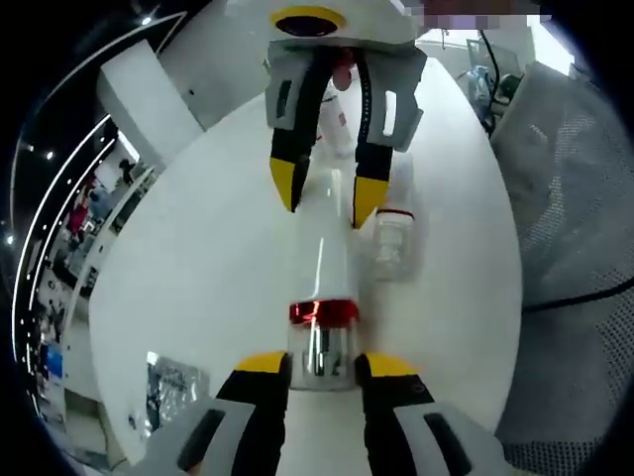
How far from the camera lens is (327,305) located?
0.107m

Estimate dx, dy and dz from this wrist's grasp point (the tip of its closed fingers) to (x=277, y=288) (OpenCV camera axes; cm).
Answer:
(-3.9, -2.5, 4.6)

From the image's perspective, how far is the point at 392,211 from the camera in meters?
0.143

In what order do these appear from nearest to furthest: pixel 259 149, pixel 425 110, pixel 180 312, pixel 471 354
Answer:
pixel 471 354, pixel 180 312, pixel 425 110, pixel 259 149

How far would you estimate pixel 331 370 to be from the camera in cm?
9.4

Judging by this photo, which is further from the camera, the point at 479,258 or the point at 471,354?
the point at 479,258

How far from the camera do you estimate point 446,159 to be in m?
0.193

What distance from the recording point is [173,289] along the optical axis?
0.719ft

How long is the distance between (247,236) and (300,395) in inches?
6.60

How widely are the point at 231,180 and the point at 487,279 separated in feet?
1.221

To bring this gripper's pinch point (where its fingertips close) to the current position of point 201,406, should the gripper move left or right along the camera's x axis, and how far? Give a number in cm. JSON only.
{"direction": "left", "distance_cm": 4.0}

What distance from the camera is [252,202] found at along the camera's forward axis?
25.1cm

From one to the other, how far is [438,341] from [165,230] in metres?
0.455

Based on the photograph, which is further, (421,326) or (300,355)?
(421,326)

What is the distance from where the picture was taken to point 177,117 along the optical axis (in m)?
1.592

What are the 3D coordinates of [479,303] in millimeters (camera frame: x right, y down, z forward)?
(104, 31, 113)

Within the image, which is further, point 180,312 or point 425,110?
point 425,110

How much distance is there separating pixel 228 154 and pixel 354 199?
425mm

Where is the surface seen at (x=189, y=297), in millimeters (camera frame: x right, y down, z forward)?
(-158, 46, 200)

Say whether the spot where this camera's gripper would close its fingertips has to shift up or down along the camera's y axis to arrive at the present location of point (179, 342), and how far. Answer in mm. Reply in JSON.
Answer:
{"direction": "down", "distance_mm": 41}

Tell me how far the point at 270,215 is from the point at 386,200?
12.4cm

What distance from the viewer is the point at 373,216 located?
178 millimetres

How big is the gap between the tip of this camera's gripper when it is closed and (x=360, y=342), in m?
0.025

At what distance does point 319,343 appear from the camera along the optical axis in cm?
10.0

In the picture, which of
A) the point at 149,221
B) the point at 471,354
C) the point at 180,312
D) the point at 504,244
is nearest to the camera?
the point at 471,354

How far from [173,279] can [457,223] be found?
33.3cm

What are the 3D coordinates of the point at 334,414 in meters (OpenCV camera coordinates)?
(0.004, 0.100, 0.107)
